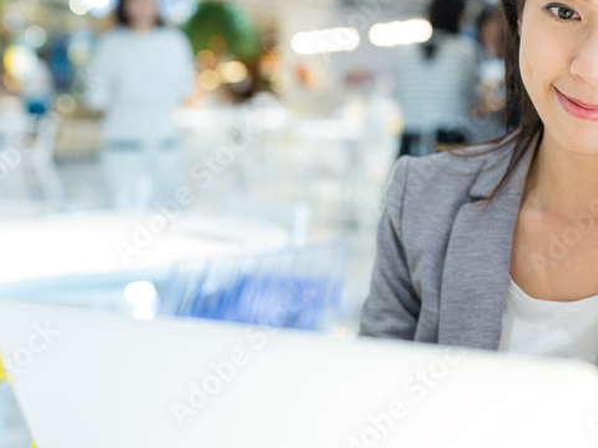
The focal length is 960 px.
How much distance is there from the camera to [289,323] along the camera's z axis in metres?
1.24

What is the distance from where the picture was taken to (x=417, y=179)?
1.35 m

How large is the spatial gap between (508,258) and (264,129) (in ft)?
22.8

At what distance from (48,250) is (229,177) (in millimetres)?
6673

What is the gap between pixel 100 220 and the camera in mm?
2506

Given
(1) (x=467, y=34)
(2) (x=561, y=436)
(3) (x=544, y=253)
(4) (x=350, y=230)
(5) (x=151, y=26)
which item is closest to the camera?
(2) (x=561, y=436)

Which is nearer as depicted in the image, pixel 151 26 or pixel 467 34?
pixel 151 26

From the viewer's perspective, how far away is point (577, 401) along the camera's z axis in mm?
446

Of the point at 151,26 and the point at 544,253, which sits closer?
the point at 544,253

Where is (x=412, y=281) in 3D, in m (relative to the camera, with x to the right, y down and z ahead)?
(0.16, 0.08, 1.32)

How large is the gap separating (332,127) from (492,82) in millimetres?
2719

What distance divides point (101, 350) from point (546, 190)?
890 millimetres

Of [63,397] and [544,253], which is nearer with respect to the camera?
[63,397]

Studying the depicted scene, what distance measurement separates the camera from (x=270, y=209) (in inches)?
97.9

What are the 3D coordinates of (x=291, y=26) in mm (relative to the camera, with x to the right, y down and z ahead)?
(-168, -4451, 21414)

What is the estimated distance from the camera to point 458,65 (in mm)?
4919

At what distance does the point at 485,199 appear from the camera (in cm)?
129

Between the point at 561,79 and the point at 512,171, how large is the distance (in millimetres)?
228

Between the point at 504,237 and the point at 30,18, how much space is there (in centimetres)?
2239

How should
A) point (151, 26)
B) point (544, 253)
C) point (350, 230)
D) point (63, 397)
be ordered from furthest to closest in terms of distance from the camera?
1. point (350, 230)
2. point (151, 26)
3. point (544, 253)
4. point (63, 397)

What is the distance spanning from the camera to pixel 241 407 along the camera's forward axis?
0.51 metres

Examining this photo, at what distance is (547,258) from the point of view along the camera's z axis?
49.6 inches

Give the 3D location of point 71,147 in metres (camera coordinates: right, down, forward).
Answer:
(-2.78, -0.94, 11.71)
